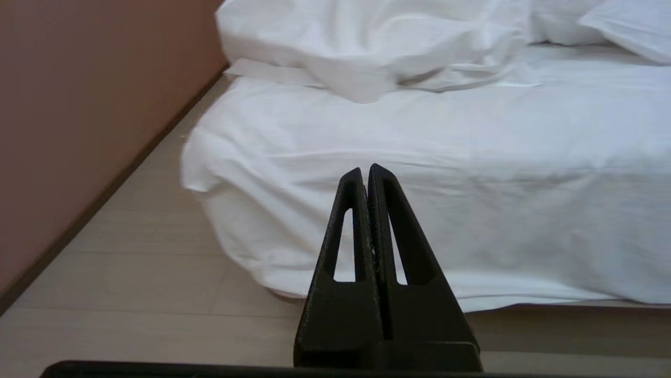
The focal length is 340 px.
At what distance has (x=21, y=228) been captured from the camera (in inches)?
38.49

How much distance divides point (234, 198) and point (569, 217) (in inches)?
18.30

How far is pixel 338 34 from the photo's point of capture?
0.512m

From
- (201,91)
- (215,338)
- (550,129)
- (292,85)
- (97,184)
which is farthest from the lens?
(201,91)

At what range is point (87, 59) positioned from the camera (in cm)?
120.4

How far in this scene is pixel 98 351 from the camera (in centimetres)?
82.7

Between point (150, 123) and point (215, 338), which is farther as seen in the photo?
point (150, 123)

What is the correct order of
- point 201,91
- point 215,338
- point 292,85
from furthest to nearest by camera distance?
point 201,91 > point 215,338 > point 292,85

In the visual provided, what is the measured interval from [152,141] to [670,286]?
175.0 cm

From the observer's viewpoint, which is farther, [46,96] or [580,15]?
[46,96]

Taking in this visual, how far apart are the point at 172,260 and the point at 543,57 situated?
3.513ft

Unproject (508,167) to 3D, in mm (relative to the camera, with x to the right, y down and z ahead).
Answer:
(218, -32, 426)

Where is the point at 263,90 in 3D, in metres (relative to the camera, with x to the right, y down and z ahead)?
(-0.116, -0.168, 0.557)

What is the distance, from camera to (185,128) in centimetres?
170.2

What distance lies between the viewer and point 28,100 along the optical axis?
99.6 cm

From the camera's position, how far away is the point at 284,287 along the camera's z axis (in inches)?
21.84

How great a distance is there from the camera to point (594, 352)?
0.752 meters

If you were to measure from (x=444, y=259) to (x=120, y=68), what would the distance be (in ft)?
4.779

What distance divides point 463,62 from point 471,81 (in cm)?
3.3

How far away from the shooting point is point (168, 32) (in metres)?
1.677

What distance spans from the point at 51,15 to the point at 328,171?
3.905 ft

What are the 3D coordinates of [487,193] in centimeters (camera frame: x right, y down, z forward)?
(20.1, 0.1, 44.6)

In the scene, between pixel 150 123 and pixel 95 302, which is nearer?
pixel 95 302
